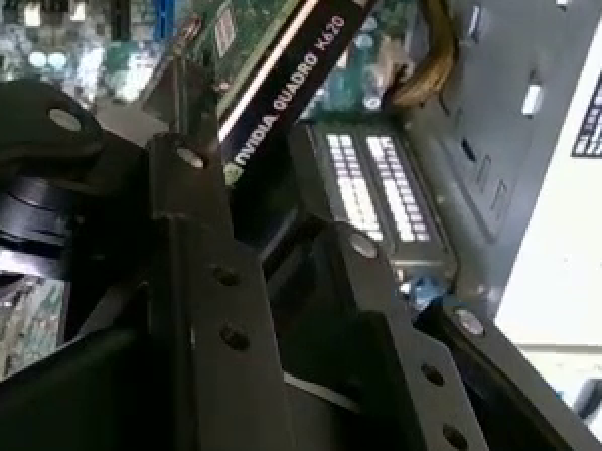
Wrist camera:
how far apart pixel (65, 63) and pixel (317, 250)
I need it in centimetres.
Somewhere around 28.3 cm.
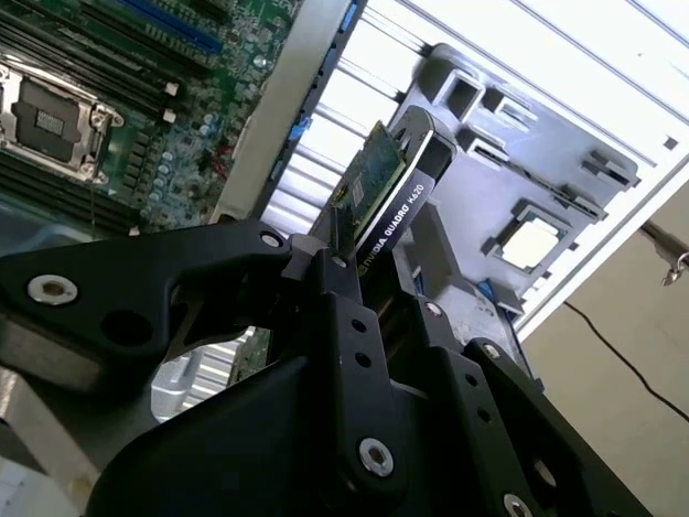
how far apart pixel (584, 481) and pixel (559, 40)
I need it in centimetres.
Somewhere around 35.2 cm.
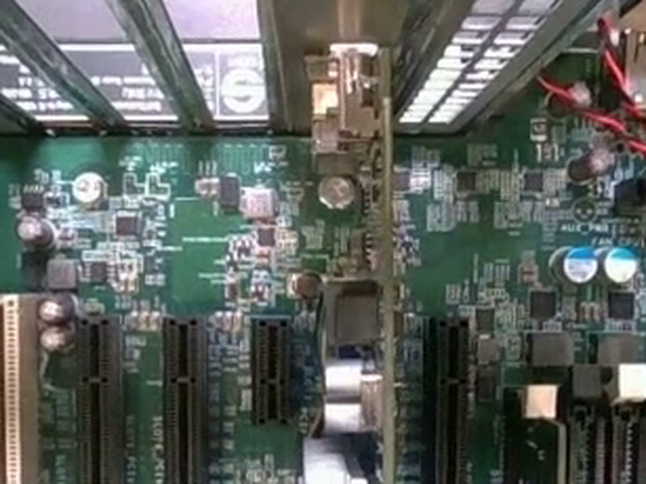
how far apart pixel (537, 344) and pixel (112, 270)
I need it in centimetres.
Somewhere around 10.0 cm.
